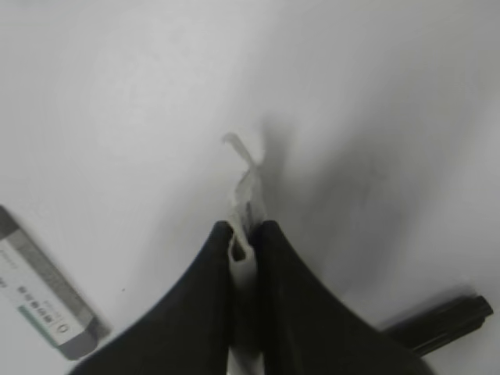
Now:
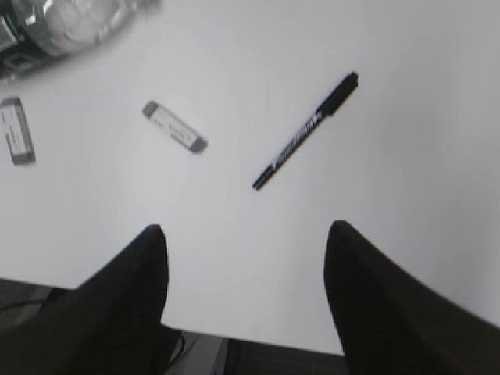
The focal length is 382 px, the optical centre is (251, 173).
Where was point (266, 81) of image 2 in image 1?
hidden
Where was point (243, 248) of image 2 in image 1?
out of view
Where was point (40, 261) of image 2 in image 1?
out of view
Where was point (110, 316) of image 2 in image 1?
on the gripper
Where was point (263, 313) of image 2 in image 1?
out of view
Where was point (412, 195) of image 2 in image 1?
out of view
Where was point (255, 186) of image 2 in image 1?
out of view
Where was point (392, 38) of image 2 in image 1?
out of view
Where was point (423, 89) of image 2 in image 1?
out of view
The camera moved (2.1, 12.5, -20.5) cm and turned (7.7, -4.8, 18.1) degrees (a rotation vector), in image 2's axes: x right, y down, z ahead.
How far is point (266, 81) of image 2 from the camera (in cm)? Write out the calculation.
Match in image 1: hidden, so can't triangulate
Estimated depth ≈ 34.4 cm
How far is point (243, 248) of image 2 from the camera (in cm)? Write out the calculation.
Match in image 1: out of view, so can't triangulate
Estimated depth ≈ 36.2 cm
